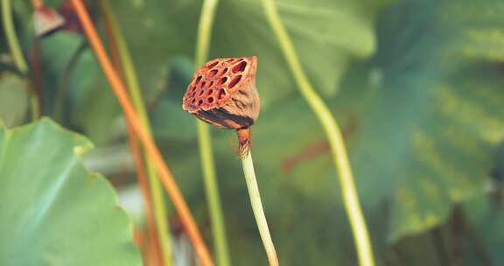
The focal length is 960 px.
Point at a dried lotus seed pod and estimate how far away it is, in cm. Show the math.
Location: (225, 93)
Opposite edges: (189, 112), (255, 75)
Span in the image = √((255 − 189)² + (112 − 75)²) = 76 px
Physical span ≈ 8.3 cm
Distance = focal length × physical span / span in the image = 960 × 8.3 / 76 = 104.8 cm
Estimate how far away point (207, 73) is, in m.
1.079
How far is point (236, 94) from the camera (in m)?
1.049
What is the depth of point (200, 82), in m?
1.076
